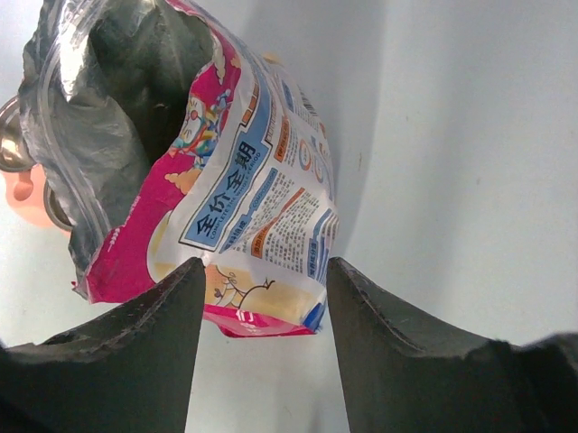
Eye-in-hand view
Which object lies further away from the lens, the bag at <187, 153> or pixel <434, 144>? pixel <434, 144>
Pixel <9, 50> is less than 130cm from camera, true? yep
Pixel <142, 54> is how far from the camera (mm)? 326mm
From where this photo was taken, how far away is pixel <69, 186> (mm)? 220mm
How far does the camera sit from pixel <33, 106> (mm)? 250mm
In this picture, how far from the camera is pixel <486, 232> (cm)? 45.9cm
